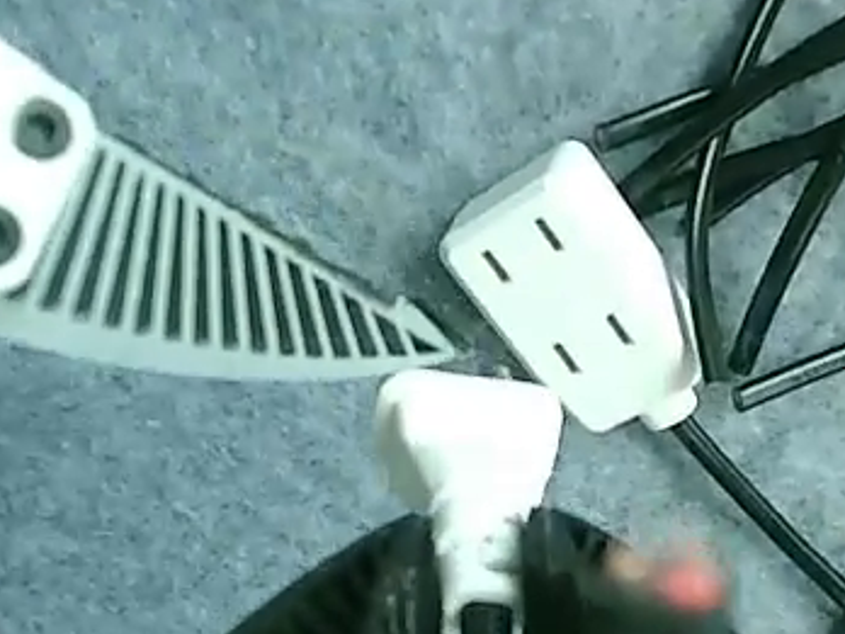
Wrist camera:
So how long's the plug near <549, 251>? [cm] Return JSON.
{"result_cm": 5.6}

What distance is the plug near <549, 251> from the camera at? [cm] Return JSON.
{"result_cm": 19.1}

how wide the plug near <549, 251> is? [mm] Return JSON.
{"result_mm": 32}

